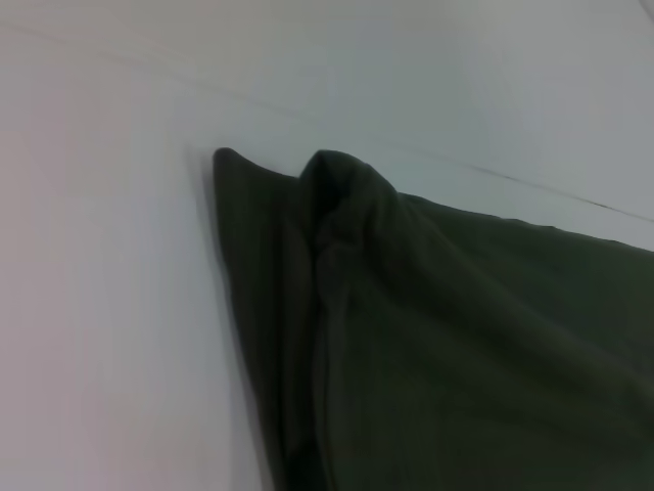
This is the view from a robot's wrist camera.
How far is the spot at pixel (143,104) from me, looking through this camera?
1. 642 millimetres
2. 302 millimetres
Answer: 2.
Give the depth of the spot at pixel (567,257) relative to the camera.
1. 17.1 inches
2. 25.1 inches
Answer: 1.
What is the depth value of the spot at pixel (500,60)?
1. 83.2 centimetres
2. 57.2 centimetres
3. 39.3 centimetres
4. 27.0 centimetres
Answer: 2.
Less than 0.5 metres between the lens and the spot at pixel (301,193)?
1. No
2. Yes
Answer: 2.
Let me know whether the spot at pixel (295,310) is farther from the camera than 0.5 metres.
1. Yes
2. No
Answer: 2.
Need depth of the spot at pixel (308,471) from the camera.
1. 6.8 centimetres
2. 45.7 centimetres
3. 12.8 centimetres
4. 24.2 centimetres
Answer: 4.
